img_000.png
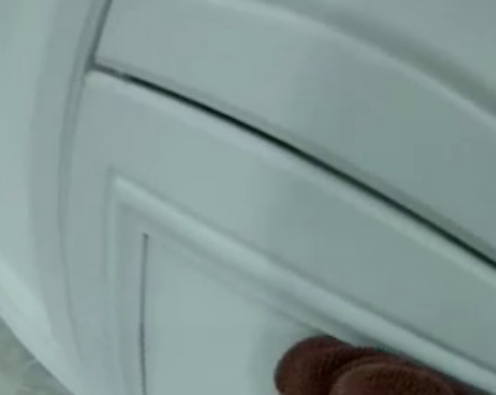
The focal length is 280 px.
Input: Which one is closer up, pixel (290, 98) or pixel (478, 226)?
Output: pixel (478, 226)
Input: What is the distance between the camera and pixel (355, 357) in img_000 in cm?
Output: about 8.3 cm
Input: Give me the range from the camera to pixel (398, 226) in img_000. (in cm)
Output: about 6.5 cm
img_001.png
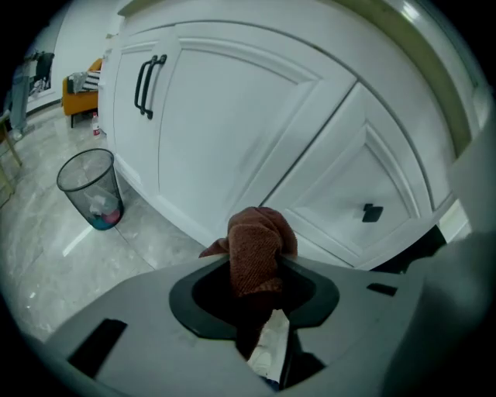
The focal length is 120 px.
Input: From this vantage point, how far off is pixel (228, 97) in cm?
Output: about 11.6 cm
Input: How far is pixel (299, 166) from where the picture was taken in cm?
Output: about 13.5 cm
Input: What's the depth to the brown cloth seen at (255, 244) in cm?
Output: about 8.5 cm
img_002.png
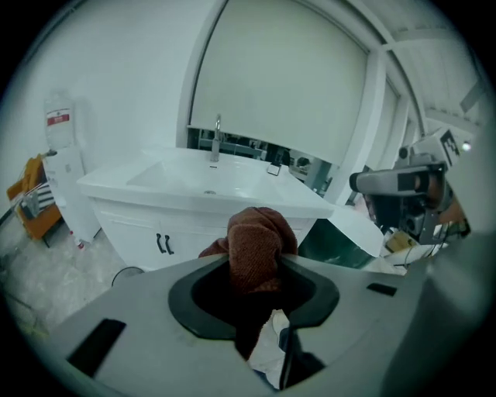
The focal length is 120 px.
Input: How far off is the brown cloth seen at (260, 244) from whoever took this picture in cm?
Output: about 8.7 cm
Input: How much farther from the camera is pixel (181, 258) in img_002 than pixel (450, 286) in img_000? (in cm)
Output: 42.2 cm
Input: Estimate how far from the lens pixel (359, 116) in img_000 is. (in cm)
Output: about 6.8 cm
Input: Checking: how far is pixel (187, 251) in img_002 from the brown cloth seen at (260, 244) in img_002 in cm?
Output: about 51.5 cm
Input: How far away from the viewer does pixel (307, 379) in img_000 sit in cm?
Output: about 8.9 cm
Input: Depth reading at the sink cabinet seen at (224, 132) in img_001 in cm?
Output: about 14.3 cm
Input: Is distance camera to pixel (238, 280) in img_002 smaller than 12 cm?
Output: yep
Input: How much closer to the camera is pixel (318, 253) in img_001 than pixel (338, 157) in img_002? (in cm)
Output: 87.5 cm
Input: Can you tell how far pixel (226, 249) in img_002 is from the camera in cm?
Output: about 9.5 cm
